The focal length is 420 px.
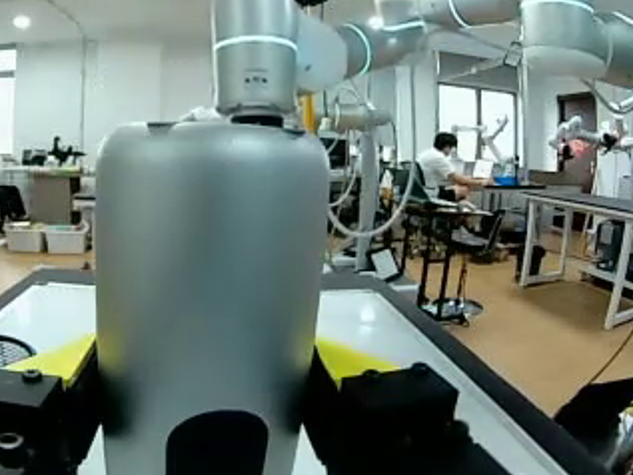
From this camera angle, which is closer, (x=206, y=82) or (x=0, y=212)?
(x=0, y=212)

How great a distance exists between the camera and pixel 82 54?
444.5cm

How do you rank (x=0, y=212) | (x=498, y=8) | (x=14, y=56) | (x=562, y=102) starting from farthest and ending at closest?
(x=562, y=102) → (x=14, y=56) → (x=0, y=212) → (x=498, y=8)

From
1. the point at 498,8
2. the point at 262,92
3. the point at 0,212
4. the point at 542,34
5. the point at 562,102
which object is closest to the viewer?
the point at 262,92

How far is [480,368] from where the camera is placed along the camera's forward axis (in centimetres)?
47.0

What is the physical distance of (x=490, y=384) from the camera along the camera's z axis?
42.8 centimetres

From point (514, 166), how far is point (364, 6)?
233.7cm

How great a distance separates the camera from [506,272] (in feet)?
12.17

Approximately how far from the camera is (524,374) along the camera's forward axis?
1.89 metres

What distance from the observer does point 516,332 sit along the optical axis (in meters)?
2.38

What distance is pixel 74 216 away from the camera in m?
3.71

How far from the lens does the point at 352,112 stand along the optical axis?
7.113ft

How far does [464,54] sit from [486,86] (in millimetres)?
532

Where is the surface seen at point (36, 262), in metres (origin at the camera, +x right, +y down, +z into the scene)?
(-2.345, 0.272, 3.031)

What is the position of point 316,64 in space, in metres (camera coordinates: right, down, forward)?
(0.007, -0.211, 0.493)

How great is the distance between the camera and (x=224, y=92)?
0.43m

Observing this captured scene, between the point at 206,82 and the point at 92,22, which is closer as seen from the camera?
the point at 92,22

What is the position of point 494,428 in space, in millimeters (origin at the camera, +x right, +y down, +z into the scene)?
(177, 179, 346)

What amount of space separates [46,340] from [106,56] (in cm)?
528.8

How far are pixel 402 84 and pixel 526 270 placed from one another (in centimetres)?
308.1

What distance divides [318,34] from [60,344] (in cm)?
49.9

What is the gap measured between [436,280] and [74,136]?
4535mm
